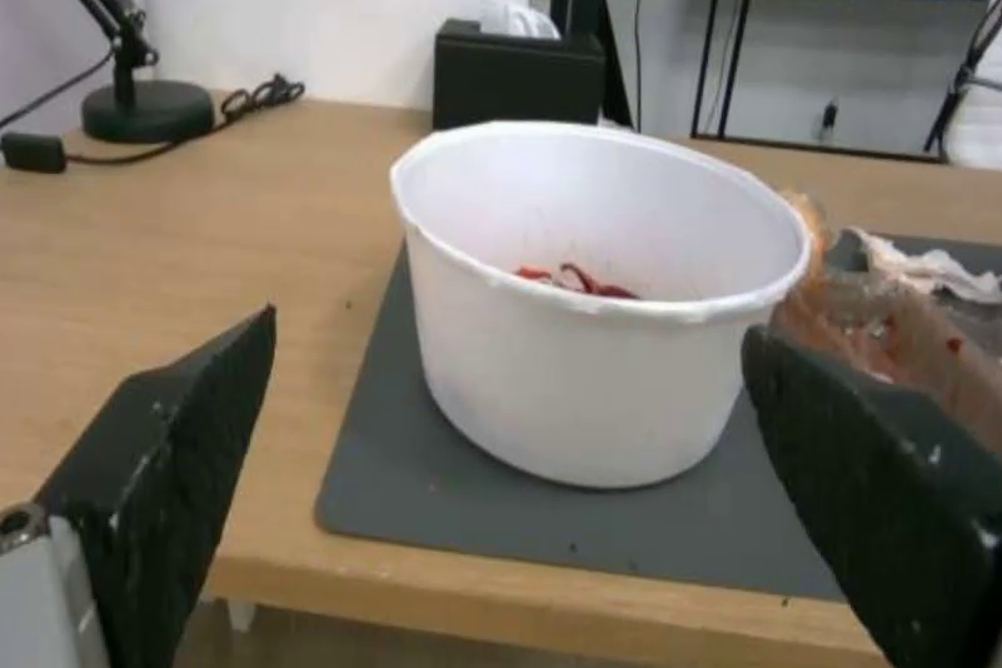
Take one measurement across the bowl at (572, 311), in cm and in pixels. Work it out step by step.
Physical span ≈ 22.4 cm
Endpoints: (527, 470), (624, 131)
Span in pixels = √((624 - 527)² + (470 - 131)²) = 353 px
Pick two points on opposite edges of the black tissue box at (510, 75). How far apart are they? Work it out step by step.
Physical span ≈ 19.9 cm
Endpoints: (434, 74), (603, 78)
Span in pixels = √((603 - 434)² + (78 - 74)²) = 169 px
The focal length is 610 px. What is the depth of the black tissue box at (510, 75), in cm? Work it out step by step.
Depth = focal length × physical span / span in pixels = 610 × 19.9 / 169 = 71.8 cm
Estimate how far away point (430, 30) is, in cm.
83.6
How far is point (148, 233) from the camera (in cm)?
52.1
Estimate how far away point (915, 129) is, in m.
3.000
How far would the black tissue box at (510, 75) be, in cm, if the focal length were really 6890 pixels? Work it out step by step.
Depth = focal length × physical span / span in pixels = 6890 × 19.9 / 169 = 811.3 cm
